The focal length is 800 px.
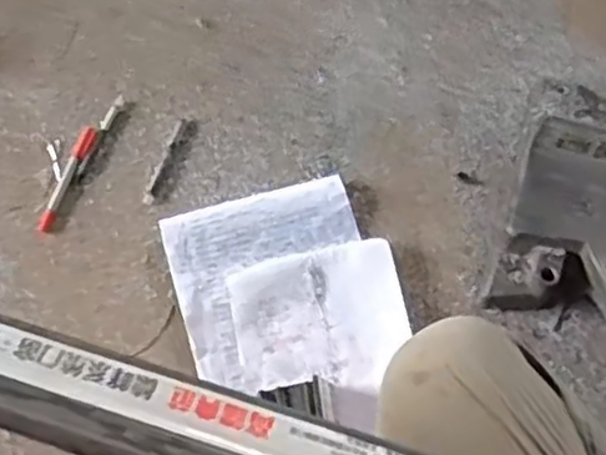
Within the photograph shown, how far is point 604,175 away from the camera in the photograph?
841 mm

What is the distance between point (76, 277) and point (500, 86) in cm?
54.9

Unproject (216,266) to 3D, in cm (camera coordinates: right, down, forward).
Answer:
(-9.4, 4.1, 87.5)

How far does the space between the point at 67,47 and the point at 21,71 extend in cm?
6.5

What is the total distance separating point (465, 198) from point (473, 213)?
0.020 metres

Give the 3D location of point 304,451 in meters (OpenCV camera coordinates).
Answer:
(0.001, 0.127, 0.469)

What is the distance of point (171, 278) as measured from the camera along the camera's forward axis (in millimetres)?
874

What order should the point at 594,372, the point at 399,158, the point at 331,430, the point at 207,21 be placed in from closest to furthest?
1. the point at 331,430
2. the point at 594,372
3. the point at 399,158
4. the point at 207,21

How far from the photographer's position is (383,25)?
101.8 centimetres

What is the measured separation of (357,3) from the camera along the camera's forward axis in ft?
3.384

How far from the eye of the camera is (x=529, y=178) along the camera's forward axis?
0.840 metres

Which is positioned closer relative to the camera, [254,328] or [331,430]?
[331,430]

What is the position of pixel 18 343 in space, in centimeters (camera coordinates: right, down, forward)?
(-17.4, 7.0, 49.8)

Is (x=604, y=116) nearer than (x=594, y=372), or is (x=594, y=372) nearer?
(x=594, y=372)

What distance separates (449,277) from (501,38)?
0.333 meters

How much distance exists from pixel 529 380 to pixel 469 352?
0.050m

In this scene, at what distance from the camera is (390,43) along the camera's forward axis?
39.62 inches

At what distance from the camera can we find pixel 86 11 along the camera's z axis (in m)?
1.030

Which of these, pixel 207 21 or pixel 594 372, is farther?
pixel 207 21

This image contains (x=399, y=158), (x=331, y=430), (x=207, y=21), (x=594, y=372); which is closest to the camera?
(x=331, y=430)

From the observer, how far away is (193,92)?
98.3 cm

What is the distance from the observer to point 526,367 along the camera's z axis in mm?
608

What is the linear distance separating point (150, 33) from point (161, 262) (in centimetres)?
31.8
